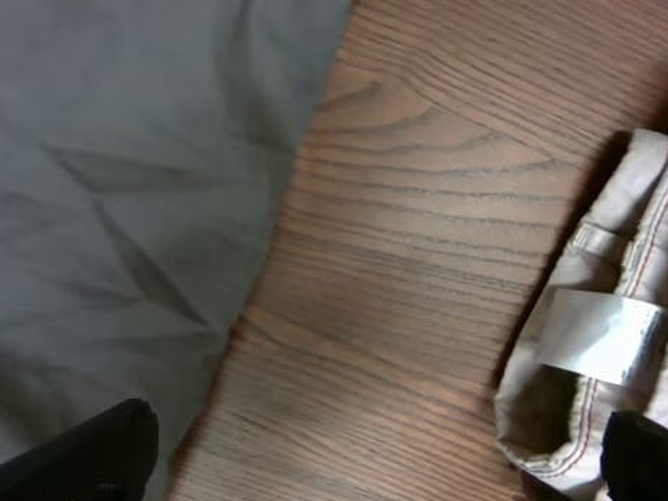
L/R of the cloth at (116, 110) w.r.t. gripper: Left.
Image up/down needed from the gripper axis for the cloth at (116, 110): Up.
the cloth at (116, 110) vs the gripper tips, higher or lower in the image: Higher.
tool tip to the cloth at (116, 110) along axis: 4.5 inches.
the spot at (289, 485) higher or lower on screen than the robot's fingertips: Lower.
